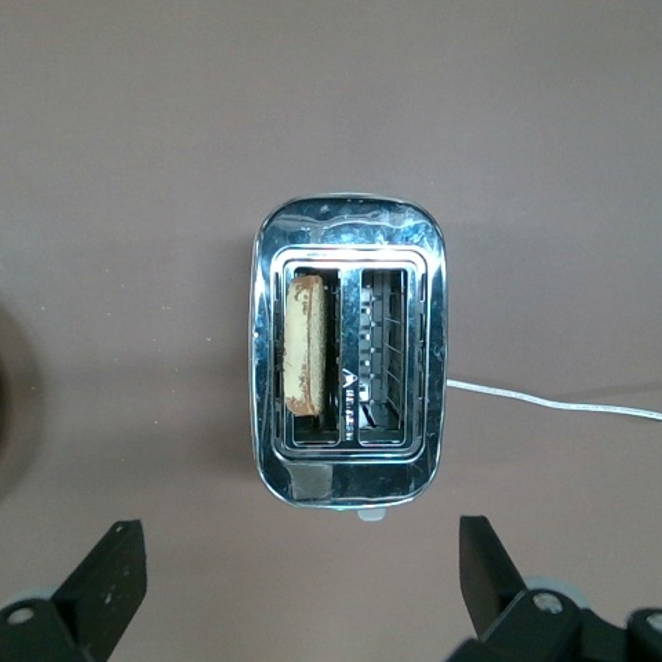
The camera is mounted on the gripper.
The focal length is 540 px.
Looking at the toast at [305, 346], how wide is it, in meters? 0.031 meters
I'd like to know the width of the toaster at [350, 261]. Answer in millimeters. 153 millimeters
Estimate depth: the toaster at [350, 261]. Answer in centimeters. 40.7 centimeters
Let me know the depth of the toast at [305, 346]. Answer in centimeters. 39.8 centimeters
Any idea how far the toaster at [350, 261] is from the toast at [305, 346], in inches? 2.9 inches
